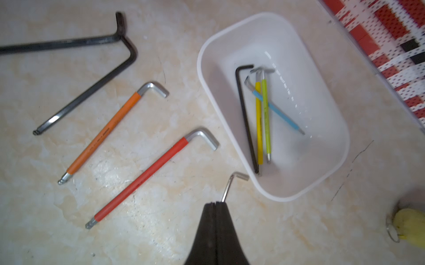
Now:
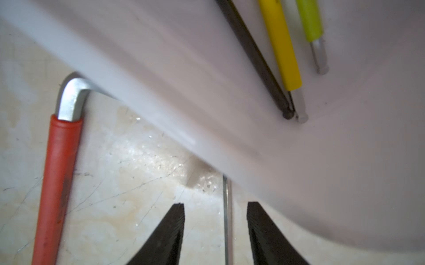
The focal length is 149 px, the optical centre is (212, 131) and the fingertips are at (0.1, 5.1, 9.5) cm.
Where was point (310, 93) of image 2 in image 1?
[264, 167]
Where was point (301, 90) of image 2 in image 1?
[262, 166]
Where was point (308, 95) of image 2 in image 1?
[264, 168]
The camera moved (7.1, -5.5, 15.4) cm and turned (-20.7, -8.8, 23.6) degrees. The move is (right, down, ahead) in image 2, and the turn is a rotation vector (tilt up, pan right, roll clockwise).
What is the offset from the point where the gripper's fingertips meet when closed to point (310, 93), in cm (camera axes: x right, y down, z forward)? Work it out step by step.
Same point in image 1: (264, 167)
Lens distortion: small
With the camera's turn undone = (264, 167) rotated by (20.7, 8.8, -23.6) degrees = (291, 84)
Shift in x = 291 - 310 = -19 px
Pixels from centre = 291 - 212 = 79 px
Depth = (focal length × move right - pixels from centre × move ahead) / shift = (149 × 7.1 - 79 × 15.4) / (-19) = (1057.9 - 1216.6) / (-19) = -158.7 / (-19) = 8.4 cm
Right of the camera ≈ 5.5 cm
Down from the camera ≈ -2.0 cm
Offset = (right, down, depth) - fingertips = (5.5, -2.0, 8.4) - (0.1, 5.1, 9.5) = (5.4, -7.1, -1.1) cm
Would the fingertips close on that exact spot? no
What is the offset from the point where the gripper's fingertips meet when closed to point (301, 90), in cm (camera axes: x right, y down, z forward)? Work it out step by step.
Same point in image 1: (262, 166)
Lens distortion: small, but non-square pixels can throw off triangulation
Estimated depth ≈ 9.2 cm
Right of the camera ≈ 5.5 cm
Down from the camera ≈ -2.3 cm
Offset = (right, down, depth) - fingertips = (5.5, -2.3, 9.2) - (0.1, 5.1, 9.5) = (5.4, -7.4, -0.3) cm
Would the fingertips close on that exact spot? no
